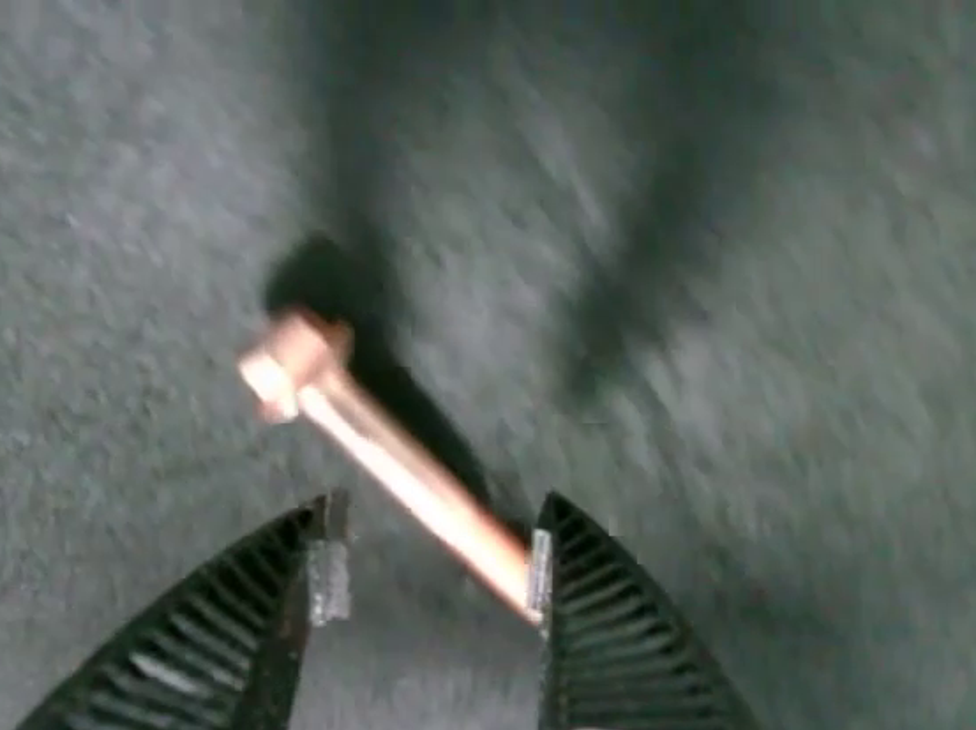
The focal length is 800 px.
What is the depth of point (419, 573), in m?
0.152
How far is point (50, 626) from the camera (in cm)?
17.2
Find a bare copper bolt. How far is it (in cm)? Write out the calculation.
Location: (376, 466)
Edge pixels: (261, 337), (517, 536)
Apparent size = sqrt((517 - 261)^2 + (536 - 337)^2) = 324 px
Physical size: about 5.8 cm
Distance from the camera = focal length * physical size / apparent size = 800 * 5.8 / 324 = 14.3 cm
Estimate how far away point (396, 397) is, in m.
0.136
